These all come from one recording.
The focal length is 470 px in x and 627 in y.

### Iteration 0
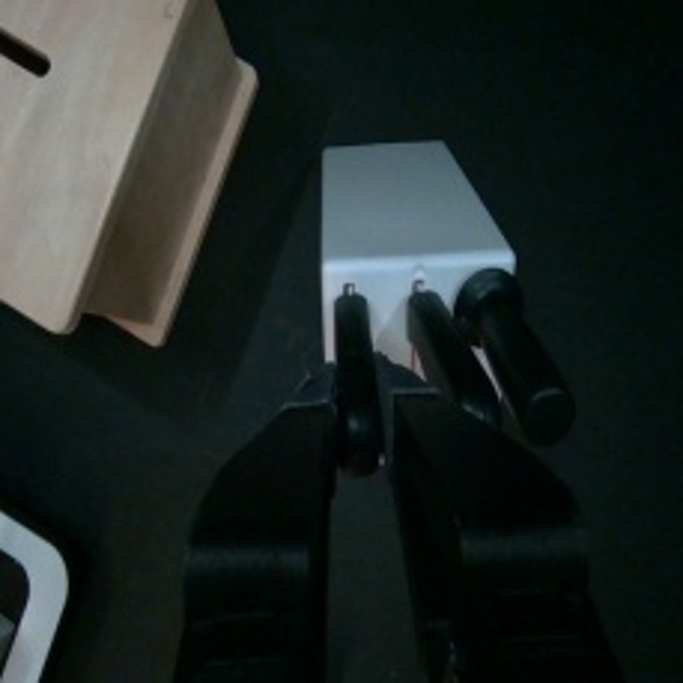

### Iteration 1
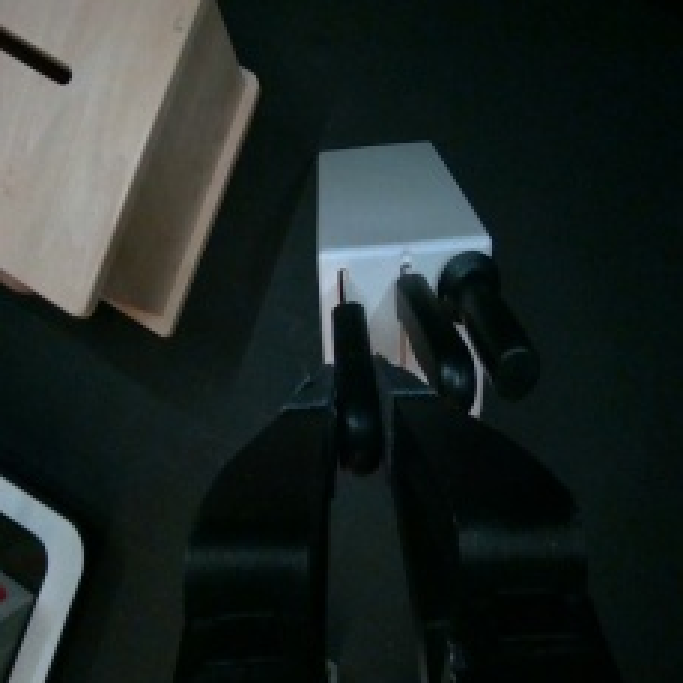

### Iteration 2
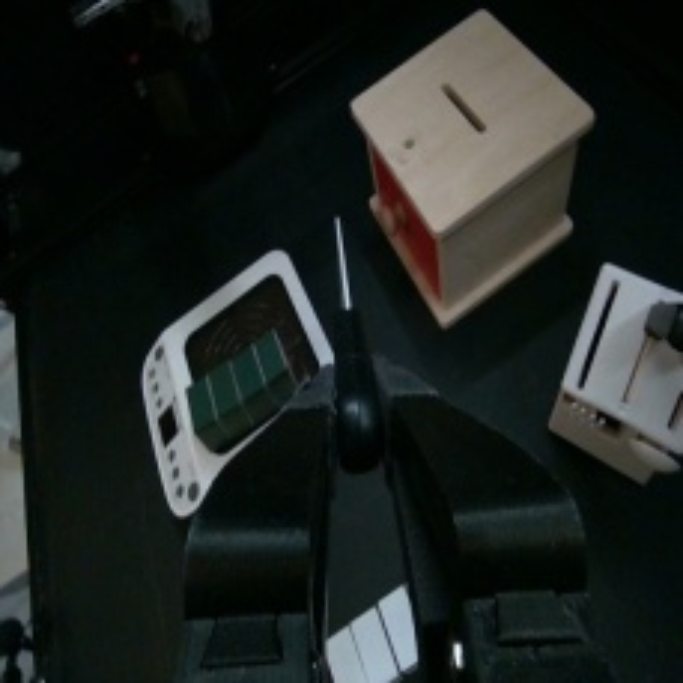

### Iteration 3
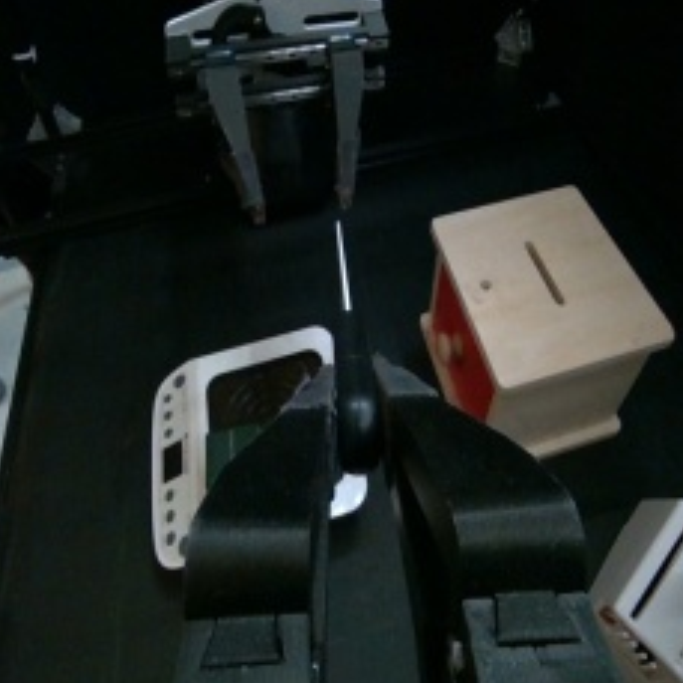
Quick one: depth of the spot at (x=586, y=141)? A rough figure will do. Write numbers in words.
seventy centimetres

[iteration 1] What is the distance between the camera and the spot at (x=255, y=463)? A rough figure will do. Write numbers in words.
nine centimetres

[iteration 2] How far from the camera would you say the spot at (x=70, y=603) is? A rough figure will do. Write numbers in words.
forty-three centimetres

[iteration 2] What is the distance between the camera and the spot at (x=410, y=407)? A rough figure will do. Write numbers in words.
eleven centimetres

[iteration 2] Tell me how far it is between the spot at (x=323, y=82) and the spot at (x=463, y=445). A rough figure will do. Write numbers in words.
sixty-four centimetres

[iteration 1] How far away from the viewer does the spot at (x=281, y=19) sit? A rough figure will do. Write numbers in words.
thirty-three centimetres

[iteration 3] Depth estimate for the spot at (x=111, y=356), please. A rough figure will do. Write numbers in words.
fifty-three centimetres

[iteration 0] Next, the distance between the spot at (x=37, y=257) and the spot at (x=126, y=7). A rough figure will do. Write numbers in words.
nine centimetres

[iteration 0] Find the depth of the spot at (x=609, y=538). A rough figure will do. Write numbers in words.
twenty-eight centimetres

